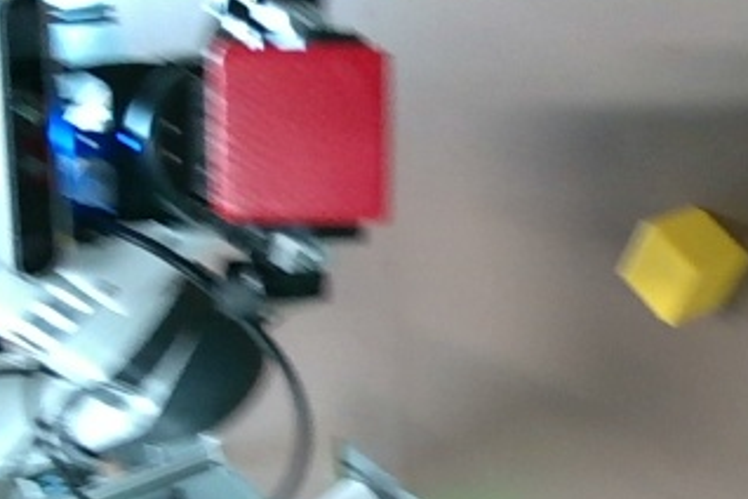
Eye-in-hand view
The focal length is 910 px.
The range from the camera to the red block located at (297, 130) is 26 centimeters.
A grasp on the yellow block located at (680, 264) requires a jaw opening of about 7 centimeters.
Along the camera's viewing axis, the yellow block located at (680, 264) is 56 centimeters out.
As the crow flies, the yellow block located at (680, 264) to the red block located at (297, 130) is 35 centimeters.
